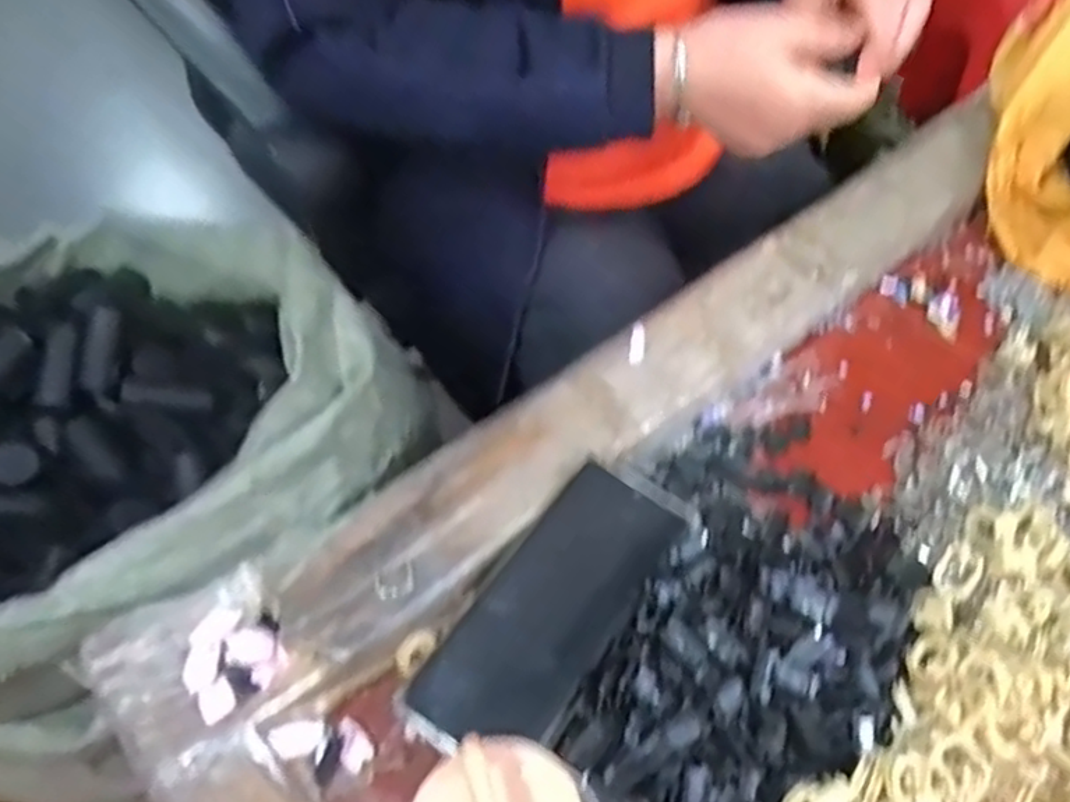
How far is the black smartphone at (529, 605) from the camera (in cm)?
43.6
